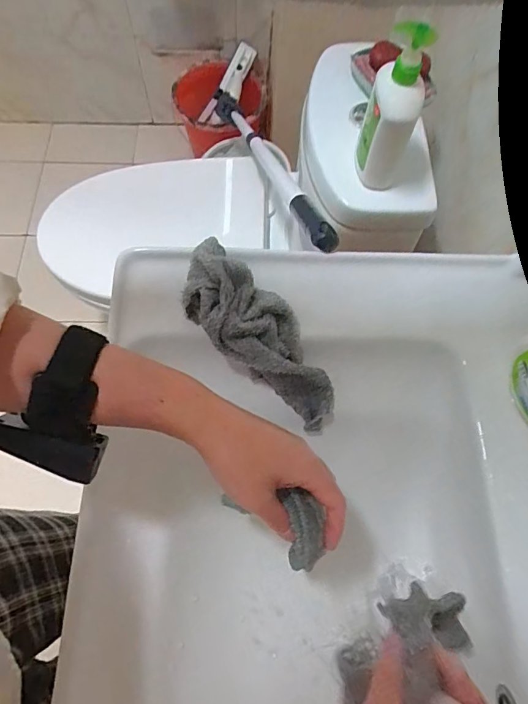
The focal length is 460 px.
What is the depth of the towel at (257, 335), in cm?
42.8
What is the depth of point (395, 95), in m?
0.51
